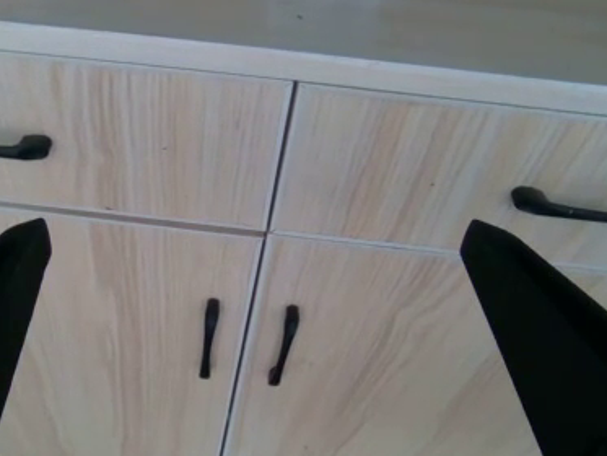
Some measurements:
Query: How much more remote from the camera is the point at <459, 303> than the point at <589, 416> in inches?
Result: 15.1 inches.
Query: How much greater is the camera distance to the point at <464, 381> than to the point at <12, 145> in inches?
Result: 9.0 inches.
Query: What is the depth value of the point at <173, 171> in inches?
Result: 14.3 inches.
Query: Tell me which of the point at <205, 310> and the point at <531, 261> sits nearer to the lens.
Result: The point at <531, 261>.
Query: If you measured straight from the point at <12, 145> to the point at <464, 381> with a ruler, what would you get in inches?
Result: 18.7 inches.
Query: Checking: how far is the point at <531, 261> from the point at <459, 303> in inches?
Result: 14.7 inches.
